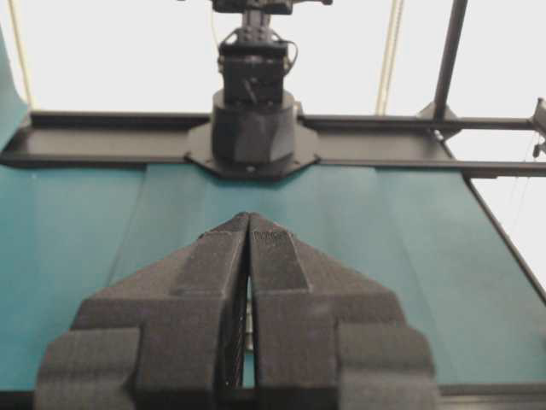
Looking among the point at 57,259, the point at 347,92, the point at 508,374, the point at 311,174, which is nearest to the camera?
the point at 508,374

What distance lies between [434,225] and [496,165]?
200 mm

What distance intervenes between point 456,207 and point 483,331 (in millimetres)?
239

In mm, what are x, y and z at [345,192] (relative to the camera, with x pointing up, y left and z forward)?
(13, -115, 751)

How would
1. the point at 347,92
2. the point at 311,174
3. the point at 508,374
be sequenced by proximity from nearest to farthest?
the point at 508,374, the point at 311,174, the point at 347,92

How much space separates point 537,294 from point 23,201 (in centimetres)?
63.4

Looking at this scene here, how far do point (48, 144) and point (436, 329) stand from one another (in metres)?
0.647

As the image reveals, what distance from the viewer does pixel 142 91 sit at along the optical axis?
4.712 feet

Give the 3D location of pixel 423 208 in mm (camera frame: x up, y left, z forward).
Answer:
(-10, -214, 725)

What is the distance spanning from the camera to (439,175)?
80.8 centimetres

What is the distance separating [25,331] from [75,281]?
0.080 metres

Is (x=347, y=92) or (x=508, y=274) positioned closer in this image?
(x=508, y=274)

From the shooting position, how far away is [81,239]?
2.110 ft

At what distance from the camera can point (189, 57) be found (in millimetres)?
1379

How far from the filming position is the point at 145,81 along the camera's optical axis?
1.421 m

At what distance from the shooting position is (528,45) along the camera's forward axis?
4.518ft

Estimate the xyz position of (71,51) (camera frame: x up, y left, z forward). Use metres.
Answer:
(0.387, 0.494, 1.397)

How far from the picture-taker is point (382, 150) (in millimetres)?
874

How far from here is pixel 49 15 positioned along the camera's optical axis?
4.427 feet

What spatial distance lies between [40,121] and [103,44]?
52.0 cm

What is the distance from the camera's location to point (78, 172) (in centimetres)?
79.0

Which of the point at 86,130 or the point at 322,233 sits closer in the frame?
the point at 322,233
